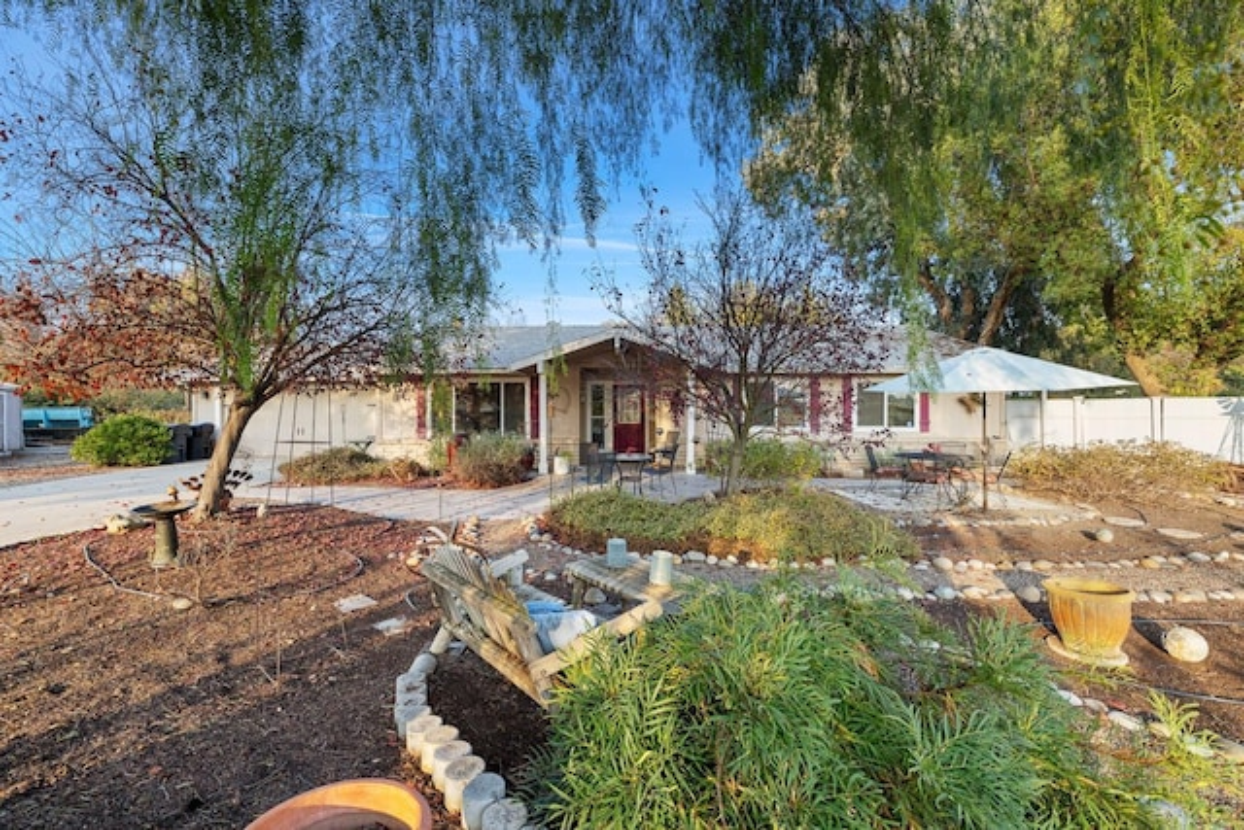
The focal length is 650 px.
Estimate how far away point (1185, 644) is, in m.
4.38
